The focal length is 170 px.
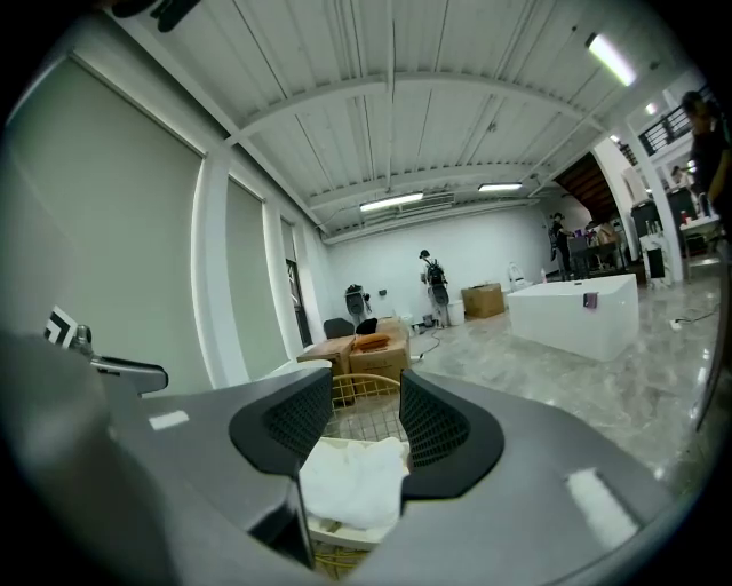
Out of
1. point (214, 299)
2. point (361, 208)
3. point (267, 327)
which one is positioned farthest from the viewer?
point (361, 208)

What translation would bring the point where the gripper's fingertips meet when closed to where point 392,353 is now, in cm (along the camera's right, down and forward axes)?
(24.5, 54.5, 139.6)

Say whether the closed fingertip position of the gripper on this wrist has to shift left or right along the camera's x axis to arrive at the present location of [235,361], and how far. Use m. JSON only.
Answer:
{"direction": "left", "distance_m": 0.898}

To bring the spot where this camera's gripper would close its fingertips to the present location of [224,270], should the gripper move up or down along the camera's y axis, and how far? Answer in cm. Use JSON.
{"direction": "up", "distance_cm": 17.5}

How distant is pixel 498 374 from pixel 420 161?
293.2 cm

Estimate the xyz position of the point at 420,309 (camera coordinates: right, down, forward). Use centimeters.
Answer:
(118.8, 49.7, 371.6)

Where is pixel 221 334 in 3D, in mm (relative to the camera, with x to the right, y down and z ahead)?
(-958, 315, 923)

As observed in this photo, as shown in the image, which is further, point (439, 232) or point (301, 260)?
point (439, 232)

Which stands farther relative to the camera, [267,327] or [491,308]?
[491,308]

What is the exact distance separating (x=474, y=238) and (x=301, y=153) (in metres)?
3.844

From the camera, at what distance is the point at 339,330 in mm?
2160

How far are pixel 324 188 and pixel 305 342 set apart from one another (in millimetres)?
2419

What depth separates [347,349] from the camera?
1.617 meters

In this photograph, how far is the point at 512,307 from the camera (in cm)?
177.6

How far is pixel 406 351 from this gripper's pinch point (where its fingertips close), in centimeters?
158.4

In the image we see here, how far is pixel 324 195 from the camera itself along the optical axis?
102.91 inches

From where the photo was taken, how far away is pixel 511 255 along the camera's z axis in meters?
3.455

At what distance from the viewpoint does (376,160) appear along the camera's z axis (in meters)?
2.141

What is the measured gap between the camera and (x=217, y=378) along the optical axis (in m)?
0.859

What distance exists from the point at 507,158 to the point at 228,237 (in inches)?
169.44

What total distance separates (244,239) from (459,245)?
4.028 m

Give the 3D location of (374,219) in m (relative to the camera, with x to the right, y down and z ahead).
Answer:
(0.175, -1.494, 3.654)

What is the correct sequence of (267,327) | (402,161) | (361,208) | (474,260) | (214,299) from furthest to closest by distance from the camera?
(474,260) → (361,208) → (402,161) → (267,327) → (214,299)

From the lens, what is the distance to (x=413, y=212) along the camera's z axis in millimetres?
3416

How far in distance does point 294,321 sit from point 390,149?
93.02 inches

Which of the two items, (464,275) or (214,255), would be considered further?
(464,275)

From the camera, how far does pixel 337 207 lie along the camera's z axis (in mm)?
3103
